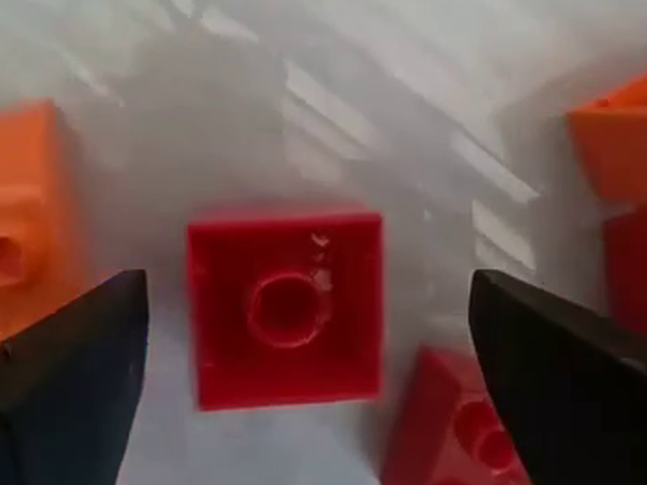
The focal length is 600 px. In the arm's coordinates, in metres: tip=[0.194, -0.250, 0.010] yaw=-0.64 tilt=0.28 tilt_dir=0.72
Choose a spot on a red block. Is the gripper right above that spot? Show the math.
Red block: pixel (286, 270)
Going straight down, the gripper lands at: (305, 304)
Gap right in the image ≈ -0.005 m
Gap up in the image ≈ 0.009 m
Image right, in the arm's axes = (cos(yaw), sin(yaw)) = (cos(-0.64), sin(-0.64)) = (0.802, -0.597)
Image up, in the arm's axes = (-sin(yaw), cos(yaw)) = (0.597, 0.802)
Move = gap right · image right + gap up · image up = -0.005 · (0.802, -0.597) + 0.009 · (0.597, 0.802) = (0.001, 0.010) m
Goal = tip + move = (0.194, -0.250) + (0.001, 0.010) = (0.195, -0.240) m
Length of the move = √(0.001² + 0.010²) = 0.010 m
Lined up (within 0.02 m)? 0.010 < 0.02, so yes
